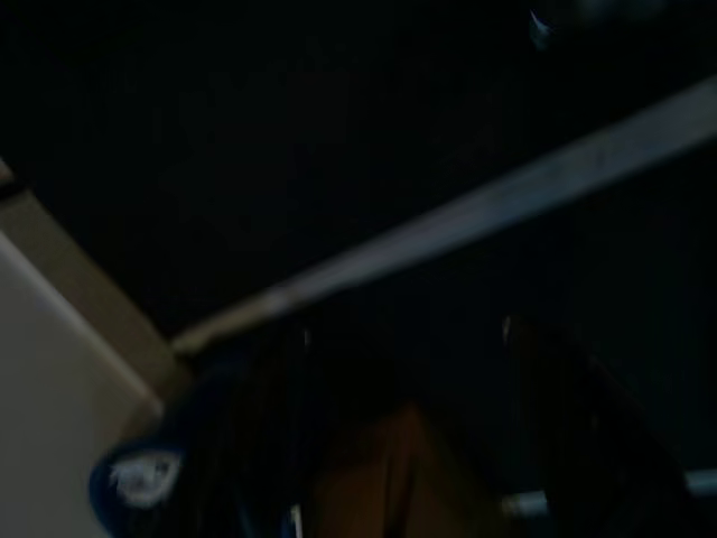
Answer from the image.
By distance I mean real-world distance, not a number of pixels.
Operator: distance between pixel (156,325) and pixel (40,258)?
Robot: 216 mm.
Operator: Are the camera and pixel (217,457) less than 30 mm apart?
Robot: No.
Operator: Could you work out the distance between pixel (530,19) and pixel (39,233)?
Robot: 805 mm.
